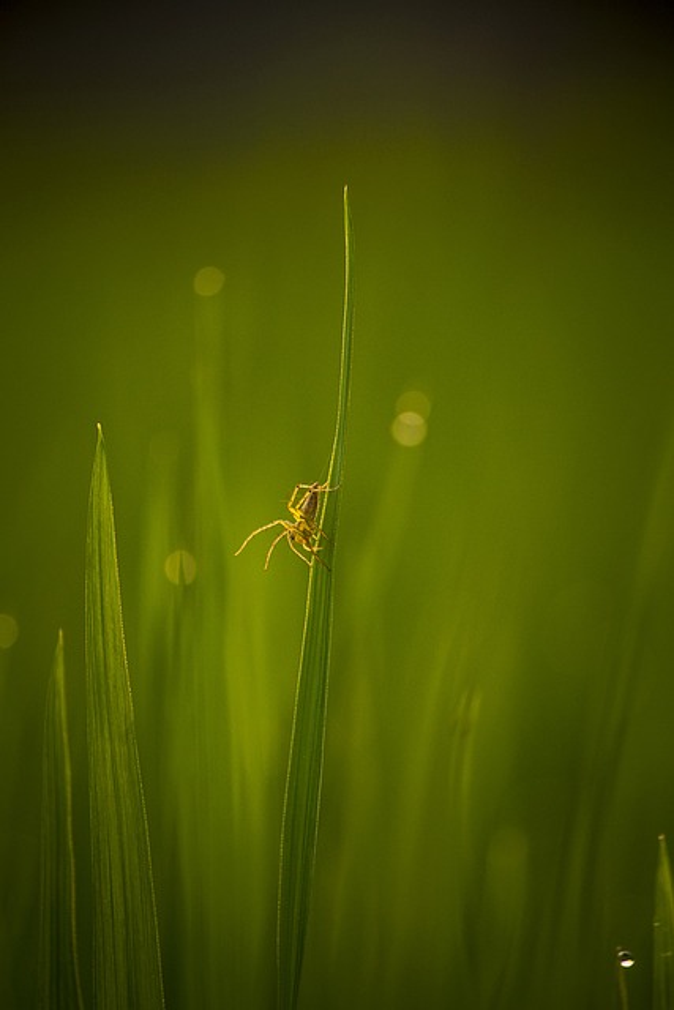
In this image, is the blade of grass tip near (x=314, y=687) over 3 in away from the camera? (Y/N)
Y.
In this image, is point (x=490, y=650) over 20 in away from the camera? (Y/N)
N.
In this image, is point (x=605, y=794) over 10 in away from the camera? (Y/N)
N.
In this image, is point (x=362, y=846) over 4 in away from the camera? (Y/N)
Y.
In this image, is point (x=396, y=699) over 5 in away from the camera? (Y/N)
Y.
